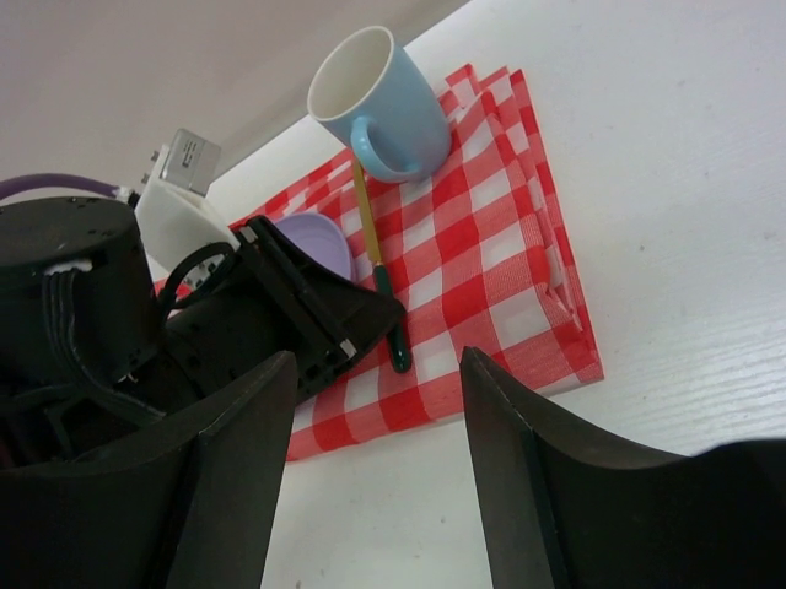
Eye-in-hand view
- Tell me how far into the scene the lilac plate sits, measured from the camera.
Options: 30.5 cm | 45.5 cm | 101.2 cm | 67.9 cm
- 45.5 cm
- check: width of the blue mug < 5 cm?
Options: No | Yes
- No
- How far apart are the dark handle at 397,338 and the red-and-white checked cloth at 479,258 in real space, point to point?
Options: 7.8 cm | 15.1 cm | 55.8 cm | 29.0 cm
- 7.8 cm
